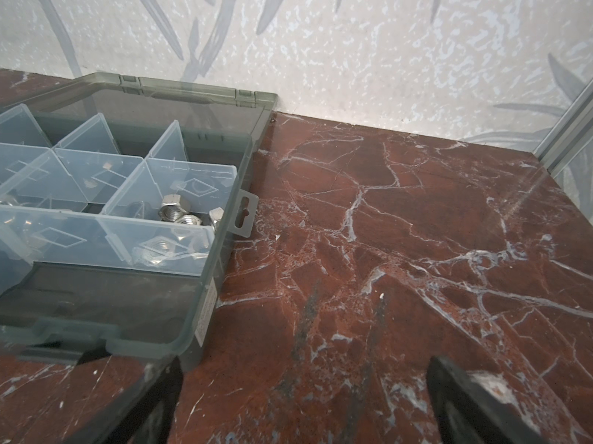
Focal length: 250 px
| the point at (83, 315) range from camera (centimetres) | 17.6 |
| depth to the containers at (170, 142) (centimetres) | 23.3 |
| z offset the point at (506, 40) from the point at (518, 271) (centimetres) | 9.8 |
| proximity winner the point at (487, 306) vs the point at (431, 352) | point at (431, 352) |
